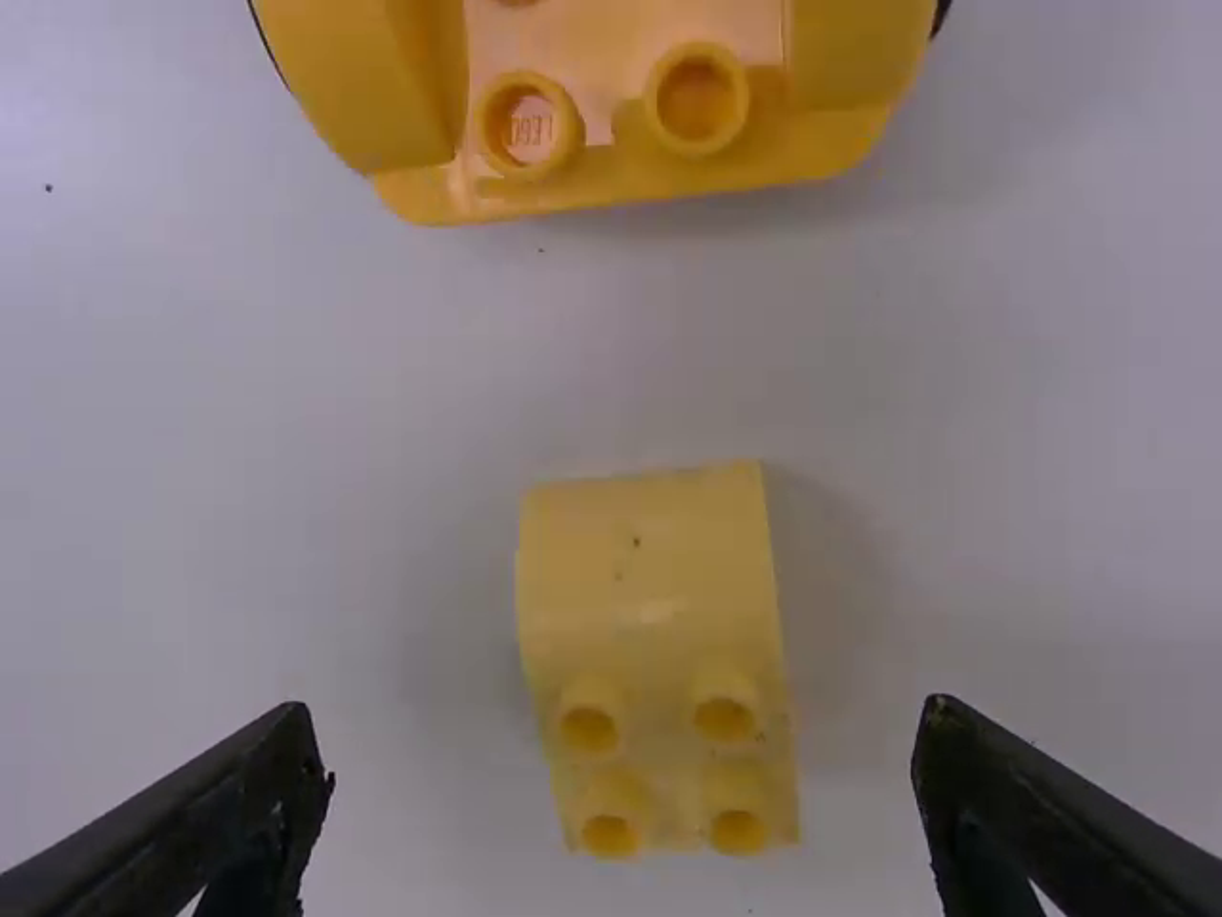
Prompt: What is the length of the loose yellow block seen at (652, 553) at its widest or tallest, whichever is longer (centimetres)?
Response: 4.5cm, roughly.

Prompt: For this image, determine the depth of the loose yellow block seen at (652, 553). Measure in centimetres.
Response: That's 8.4cm.

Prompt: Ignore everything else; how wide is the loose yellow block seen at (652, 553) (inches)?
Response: About 1.1in, judging by the image.

